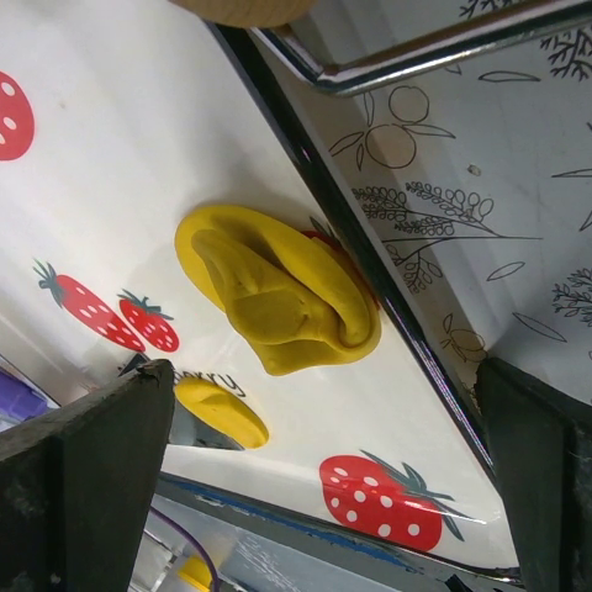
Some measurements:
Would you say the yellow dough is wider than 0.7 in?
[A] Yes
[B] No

A

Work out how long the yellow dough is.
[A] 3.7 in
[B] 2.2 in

B

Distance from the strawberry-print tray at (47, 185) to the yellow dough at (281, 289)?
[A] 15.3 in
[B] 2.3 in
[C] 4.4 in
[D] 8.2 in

C

